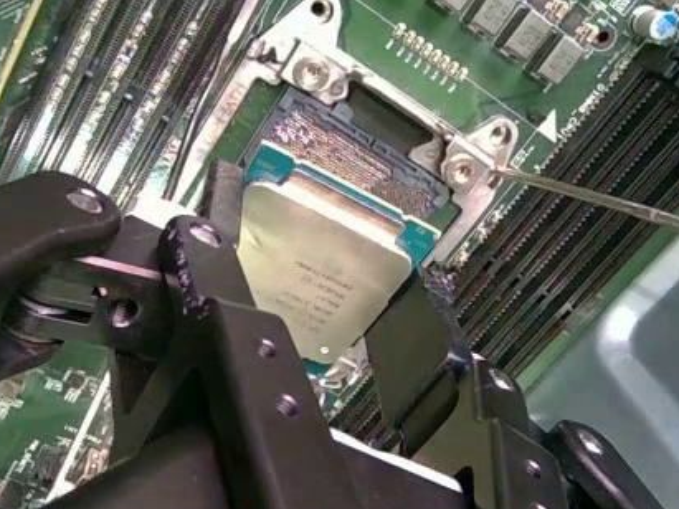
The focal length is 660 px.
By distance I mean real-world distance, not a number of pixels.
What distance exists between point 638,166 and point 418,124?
0.06m

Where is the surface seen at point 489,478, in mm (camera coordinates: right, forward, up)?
(21, 91, -31)

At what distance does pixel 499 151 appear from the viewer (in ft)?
0.58

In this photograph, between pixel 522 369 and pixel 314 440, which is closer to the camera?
pixel 314 440

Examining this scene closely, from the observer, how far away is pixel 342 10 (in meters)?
0.16

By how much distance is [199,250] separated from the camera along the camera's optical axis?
4.10 inches

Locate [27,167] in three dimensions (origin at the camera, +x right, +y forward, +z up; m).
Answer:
(-0.079, 0.159, 0.022)

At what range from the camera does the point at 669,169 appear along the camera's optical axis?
18.1 centimetres

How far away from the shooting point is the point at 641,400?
18.0 centimetres

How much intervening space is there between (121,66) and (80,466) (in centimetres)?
12.9

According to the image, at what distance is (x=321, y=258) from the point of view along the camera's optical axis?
0.476 feet

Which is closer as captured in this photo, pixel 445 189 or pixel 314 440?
pixel 314 440

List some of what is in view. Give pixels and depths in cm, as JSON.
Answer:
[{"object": "thin locking lever", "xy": [623, 207], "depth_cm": 13.2}]

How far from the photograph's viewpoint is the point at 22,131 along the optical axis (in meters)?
0.16

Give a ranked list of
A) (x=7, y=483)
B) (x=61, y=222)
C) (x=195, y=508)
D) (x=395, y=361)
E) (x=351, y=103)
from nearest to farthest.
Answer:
1. (x=195, y=508)
2. (x=61, y=222)
3. (x=395, y=361)
4. (x=351, y=103)
5. (x=7, y=483)

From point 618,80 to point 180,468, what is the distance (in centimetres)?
15.2

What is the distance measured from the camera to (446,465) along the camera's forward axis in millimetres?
107

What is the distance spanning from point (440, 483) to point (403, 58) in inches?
4.20
